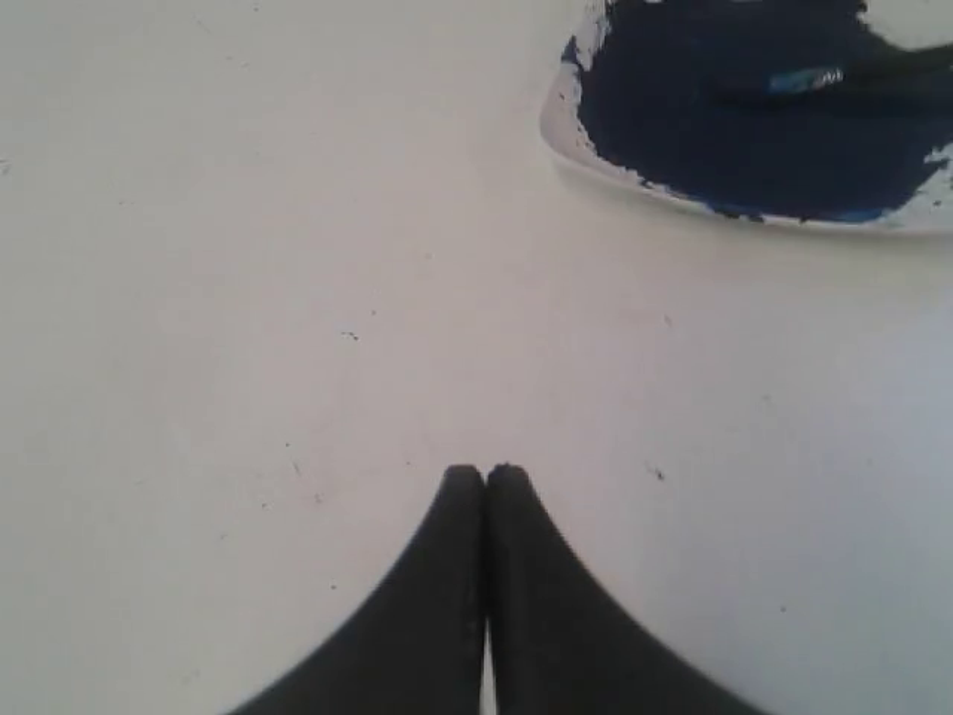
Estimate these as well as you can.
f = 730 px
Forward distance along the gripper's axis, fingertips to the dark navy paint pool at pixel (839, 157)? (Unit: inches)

Roughly 10.9 in.

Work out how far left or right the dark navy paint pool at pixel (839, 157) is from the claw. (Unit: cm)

Right by 18.2 cm.

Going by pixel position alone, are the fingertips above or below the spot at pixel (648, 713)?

Above.

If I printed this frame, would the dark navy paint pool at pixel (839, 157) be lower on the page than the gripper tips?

No.

